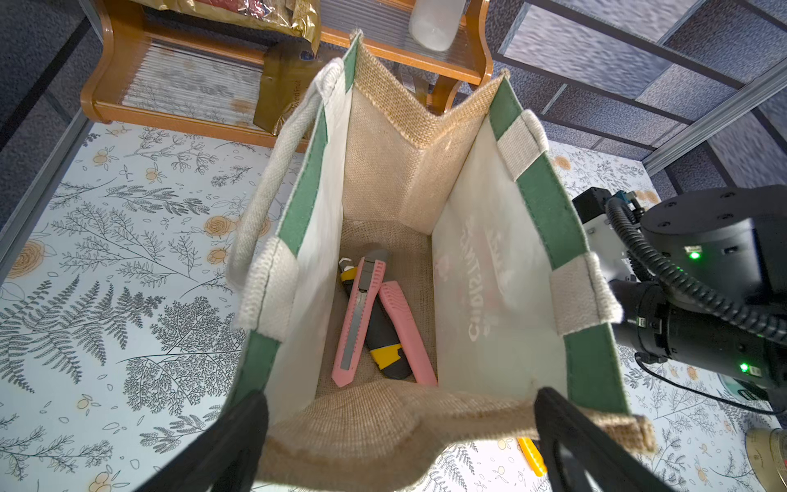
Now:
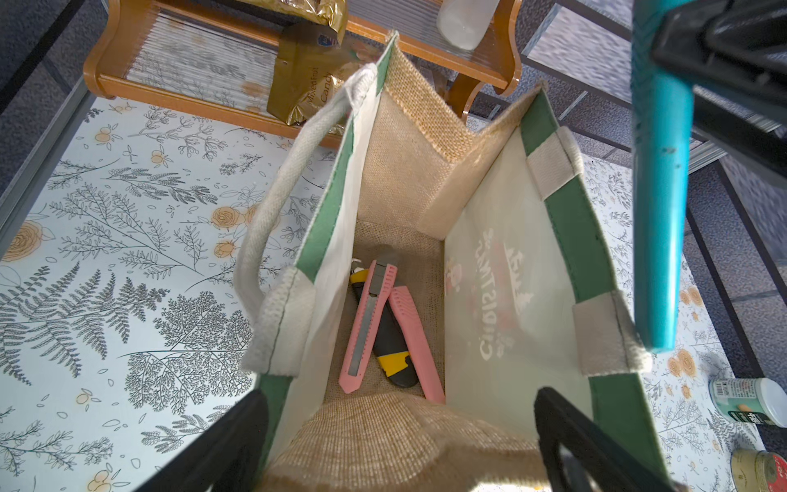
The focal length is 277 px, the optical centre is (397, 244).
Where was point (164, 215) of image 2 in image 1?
[159, 227]
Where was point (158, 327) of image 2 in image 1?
[154, 333]
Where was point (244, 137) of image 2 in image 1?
[234, 150]
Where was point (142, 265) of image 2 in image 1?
[138, 274]
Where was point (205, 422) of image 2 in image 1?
[202, 422]
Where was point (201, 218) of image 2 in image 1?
[194, 228]
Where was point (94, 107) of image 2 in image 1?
[91, 132]
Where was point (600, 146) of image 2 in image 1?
[587, 137]
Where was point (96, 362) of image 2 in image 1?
[96, 368]
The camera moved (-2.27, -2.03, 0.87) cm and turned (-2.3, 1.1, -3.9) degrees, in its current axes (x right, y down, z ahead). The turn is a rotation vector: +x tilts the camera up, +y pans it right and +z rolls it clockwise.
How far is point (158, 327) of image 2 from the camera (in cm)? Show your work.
Same point in image 1: (154, 333)
Lens distortion: small
Without the rotation = (154, 333) rotated by (2.3, -1.1, 3.9) degrees = (142, 305)
Disparity in y = 305 - 327 = -22 px
Pixels from centre = 305 - 244 = 61 px
Depth = (focal length * move down - pixels from centre * move ahead) / disparity = (277 * (-2.03) - 61 * 0.87) / (-22) = (-562.31 - 53.07) / (-22) = -615.38 / (-22) = 28.0 cm
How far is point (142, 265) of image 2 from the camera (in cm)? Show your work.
Same point in image 1: (138, 274)
Lens distortion: small
Without the rotation = (138, 274) rotated by (2.3, -1.1, 3.9) degrees = (127, 245)
Disparity in y = 245 - 265 = -20 px
Pixels from centre = 245 - 244 = 1 px
Depth = (focal length * move down - pixels from centre * move ahead) / disparity = (277 * (-2.03) - 1 * 0.87) / (-20) = (-562.31 - 0.87) / (-20) = -563.18 / (-20) = 28.2 cm
